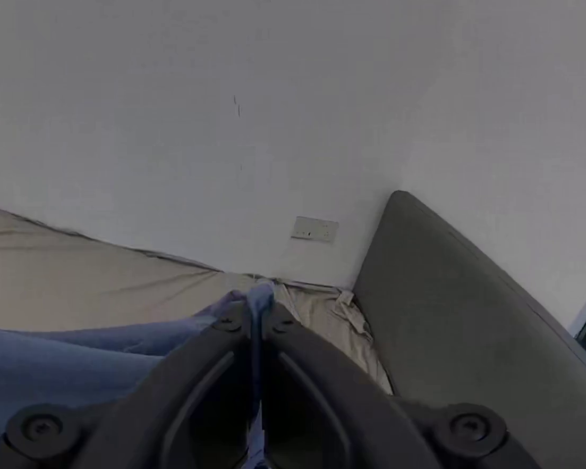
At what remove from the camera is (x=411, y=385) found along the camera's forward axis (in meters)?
0.799

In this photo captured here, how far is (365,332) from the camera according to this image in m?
1.092

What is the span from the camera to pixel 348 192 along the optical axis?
3.707ft

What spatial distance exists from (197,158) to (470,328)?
0.971 metres

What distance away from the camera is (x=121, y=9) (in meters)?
0.681

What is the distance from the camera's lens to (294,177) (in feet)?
3.513

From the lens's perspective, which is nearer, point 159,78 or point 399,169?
point 159,78

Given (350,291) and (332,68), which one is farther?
(350,291)

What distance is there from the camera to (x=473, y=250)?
2.322 ft

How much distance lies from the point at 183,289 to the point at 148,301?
0.480ft

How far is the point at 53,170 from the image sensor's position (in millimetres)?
907

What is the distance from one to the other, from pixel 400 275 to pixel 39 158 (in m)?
1.420

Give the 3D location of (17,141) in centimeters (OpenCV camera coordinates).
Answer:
(-109.2, -32.2, 81.7)

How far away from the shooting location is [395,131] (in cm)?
103.9

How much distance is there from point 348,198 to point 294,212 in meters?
0.213

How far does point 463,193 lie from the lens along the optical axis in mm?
837

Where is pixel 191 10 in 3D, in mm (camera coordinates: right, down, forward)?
(-309, -702, 733)

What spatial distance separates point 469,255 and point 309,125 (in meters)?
0.651

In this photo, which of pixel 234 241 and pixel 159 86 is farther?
pixel 234 241

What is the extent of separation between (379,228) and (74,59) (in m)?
1.316

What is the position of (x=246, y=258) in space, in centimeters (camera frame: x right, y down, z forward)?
(-18.5, 9.8, 121.5)
